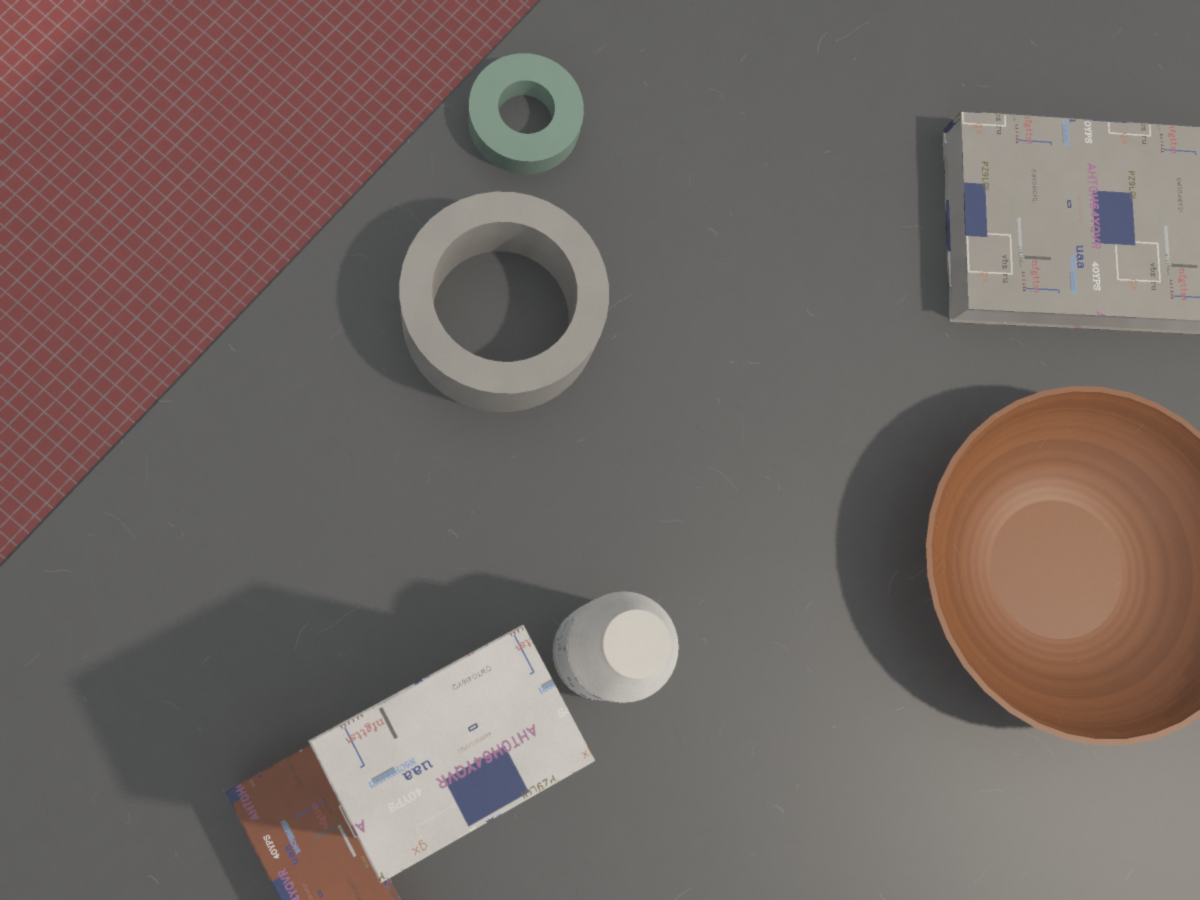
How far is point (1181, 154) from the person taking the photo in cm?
76.6

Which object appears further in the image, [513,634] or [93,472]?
[93,472]

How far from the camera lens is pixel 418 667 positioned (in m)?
0.69

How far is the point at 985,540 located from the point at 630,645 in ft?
0.86

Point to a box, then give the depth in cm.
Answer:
(451, 752), 51.8 cm

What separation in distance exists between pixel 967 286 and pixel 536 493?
0.27 m

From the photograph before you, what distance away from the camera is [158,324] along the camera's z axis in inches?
61.59

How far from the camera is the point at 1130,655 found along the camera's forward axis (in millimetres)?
726

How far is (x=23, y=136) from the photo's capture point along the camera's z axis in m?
1.58

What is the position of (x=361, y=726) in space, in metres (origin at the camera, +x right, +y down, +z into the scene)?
(-0.094, 0.109, 0.515)

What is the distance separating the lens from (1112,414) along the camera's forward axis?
72.2 cm

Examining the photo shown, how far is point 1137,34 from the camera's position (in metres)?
0.81

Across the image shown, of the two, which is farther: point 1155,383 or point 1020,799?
point 1155,383

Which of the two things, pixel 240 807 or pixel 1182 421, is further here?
pixel 1182 421

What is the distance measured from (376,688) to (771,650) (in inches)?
8.40

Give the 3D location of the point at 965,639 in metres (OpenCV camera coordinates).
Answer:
(0.197, 0.102, 0.703)

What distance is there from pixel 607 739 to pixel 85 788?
0.874 ft

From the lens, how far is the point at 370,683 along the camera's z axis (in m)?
0.68
